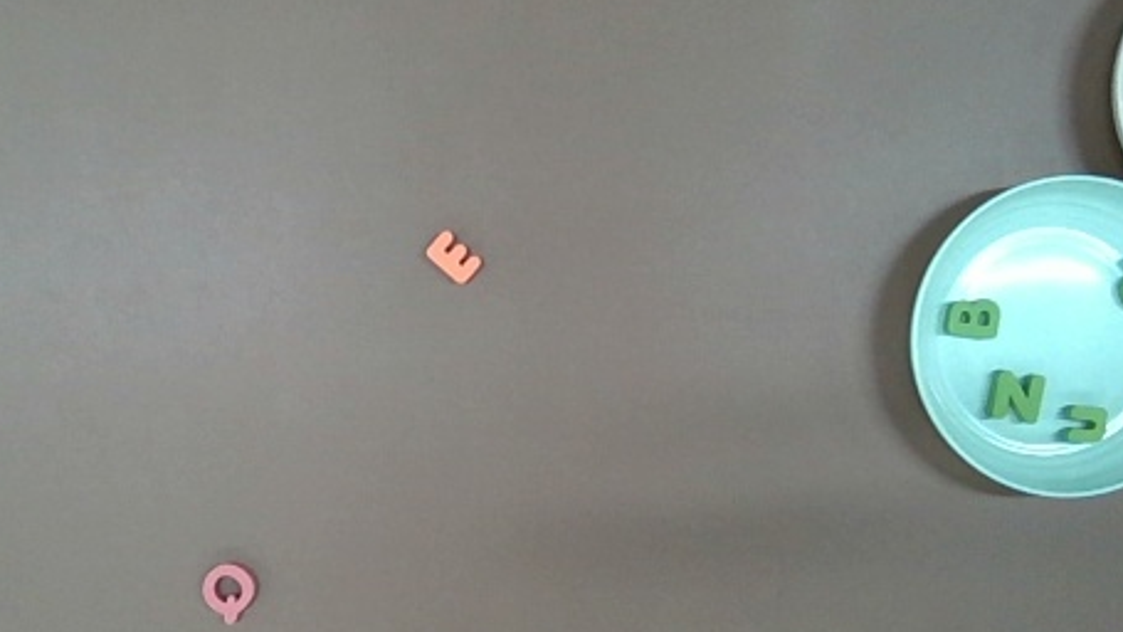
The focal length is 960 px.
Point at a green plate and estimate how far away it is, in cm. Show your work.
Pixel: (1067, 319)
Edge pixels: (1067, 178), (1067, 494)
Span in the image = 494 - 178 = 316 px
Real span ~ 19.5 cm
Depth = focal length * real span / span in the image = 960 * 19.5 / 316 = 59.2 cm
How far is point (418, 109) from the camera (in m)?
0.61
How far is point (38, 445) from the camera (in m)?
0.62
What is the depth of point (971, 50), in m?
0.60
